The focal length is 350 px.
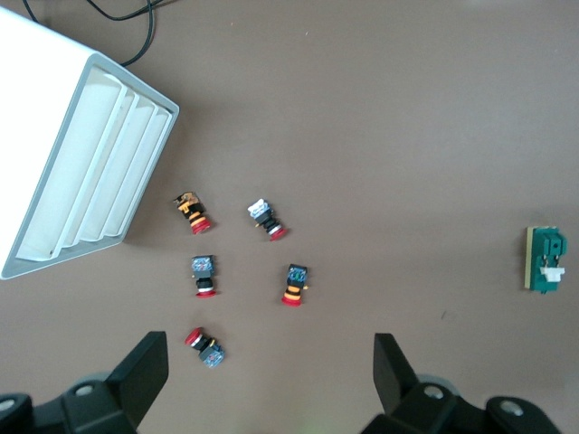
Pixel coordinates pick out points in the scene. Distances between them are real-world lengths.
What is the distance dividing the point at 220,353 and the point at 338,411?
0.272m

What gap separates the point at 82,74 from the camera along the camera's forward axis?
377mm

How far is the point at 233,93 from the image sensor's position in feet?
2.140

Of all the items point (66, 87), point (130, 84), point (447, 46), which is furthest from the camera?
point (447, 46)

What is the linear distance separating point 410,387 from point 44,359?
2.741 feet

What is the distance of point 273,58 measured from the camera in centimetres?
64.5

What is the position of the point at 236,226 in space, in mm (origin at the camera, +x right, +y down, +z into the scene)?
(-107, 11, 677)

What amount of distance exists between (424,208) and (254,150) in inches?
13.50

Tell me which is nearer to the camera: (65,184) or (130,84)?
(65,184)

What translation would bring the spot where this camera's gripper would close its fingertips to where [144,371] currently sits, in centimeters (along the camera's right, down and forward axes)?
(-4.4, -0.7, -3.6)

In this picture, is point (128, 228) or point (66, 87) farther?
point (128, 228)

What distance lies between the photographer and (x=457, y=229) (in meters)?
0.675

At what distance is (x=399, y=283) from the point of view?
2.248ft

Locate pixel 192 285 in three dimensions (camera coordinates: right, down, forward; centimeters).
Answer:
(-19.7, 12.7, 68.9)

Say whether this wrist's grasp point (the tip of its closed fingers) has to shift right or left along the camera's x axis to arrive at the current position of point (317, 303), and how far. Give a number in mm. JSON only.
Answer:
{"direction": "right", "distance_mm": 61}

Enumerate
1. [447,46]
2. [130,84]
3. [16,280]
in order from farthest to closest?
[16,280] → [447,46] → [130,84]

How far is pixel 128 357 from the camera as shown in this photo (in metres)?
0.127

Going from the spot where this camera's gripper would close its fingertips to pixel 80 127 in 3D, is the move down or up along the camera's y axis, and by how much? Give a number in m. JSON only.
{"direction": "up", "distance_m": 0.173}

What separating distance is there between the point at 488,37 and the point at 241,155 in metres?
0.507

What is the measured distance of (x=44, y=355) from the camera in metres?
0.706

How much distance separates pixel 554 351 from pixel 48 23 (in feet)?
3.806

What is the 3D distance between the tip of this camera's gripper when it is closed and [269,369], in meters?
0.591

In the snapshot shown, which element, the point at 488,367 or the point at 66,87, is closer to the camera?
the point at 66,87

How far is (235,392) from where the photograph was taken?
0.711 metres

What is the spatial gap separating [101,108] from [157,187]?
25.0 centimetres

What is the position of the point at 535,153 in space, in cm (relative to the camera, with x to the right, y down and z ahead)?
(46.1, -12.9, 66.0)

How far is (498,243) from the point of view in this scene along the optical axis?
0.677 m
